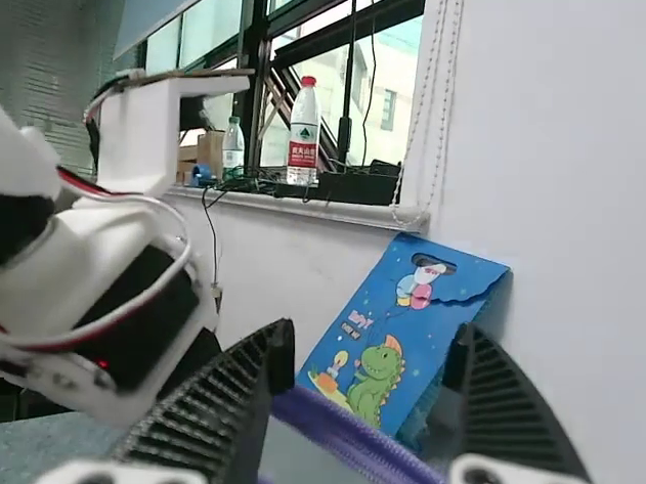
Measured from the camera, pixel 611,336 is 42.1cm away.
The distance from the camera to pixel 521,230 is 50.0cm.
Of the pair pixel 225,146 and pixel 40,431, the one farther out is pixel 225,146.
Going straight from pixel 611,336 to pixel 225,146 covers 111.1cm.
